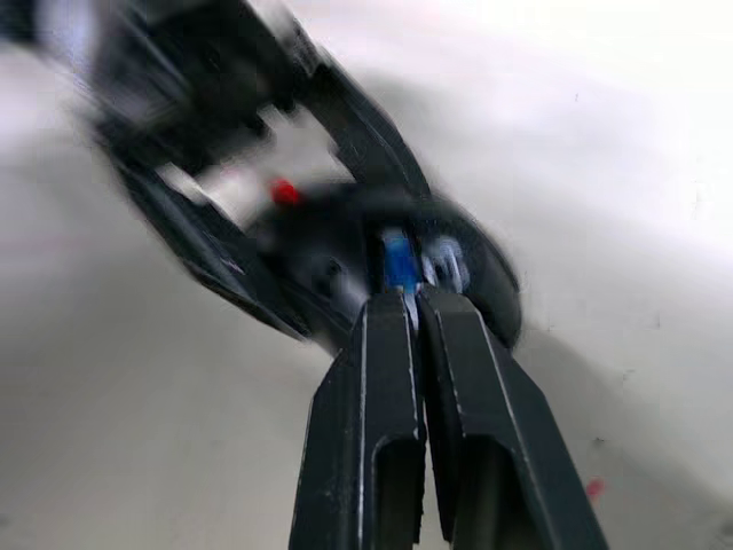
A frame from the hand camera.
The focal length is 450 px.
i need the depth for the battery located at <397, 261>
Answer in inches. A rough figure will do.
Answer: 5 inches
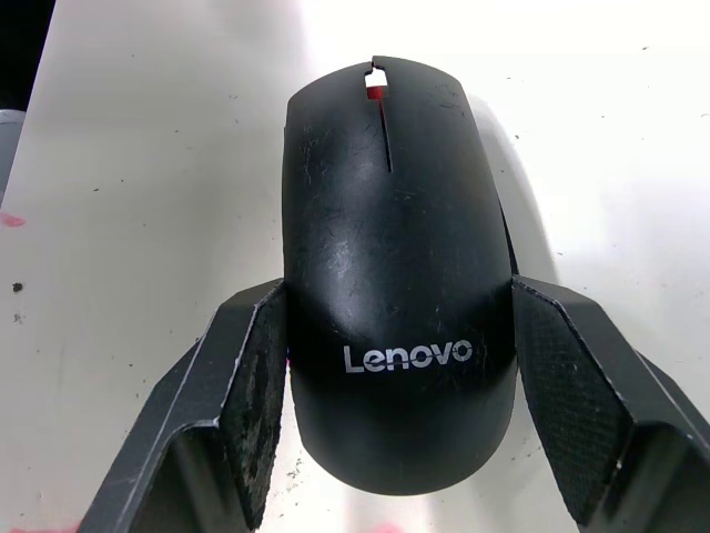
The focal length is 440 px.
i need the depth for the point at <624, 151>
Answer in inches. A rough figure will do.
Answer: 6 inches
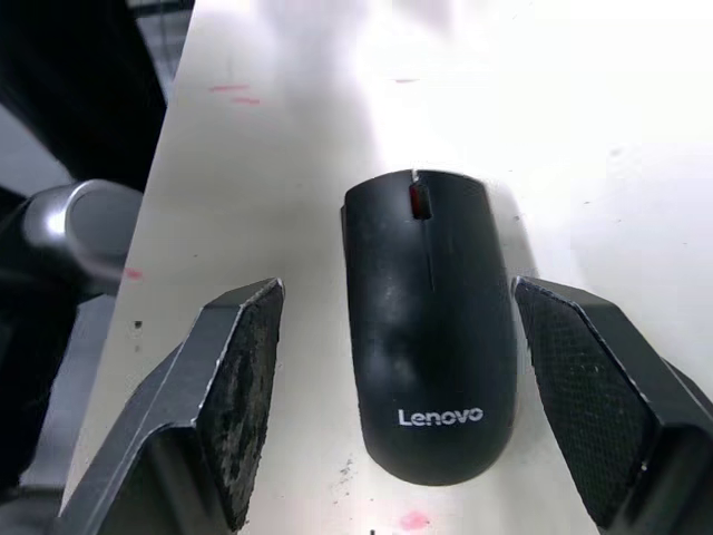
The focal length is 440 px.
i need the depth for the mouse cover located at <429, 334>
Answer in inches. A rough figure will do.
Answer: 6 inches
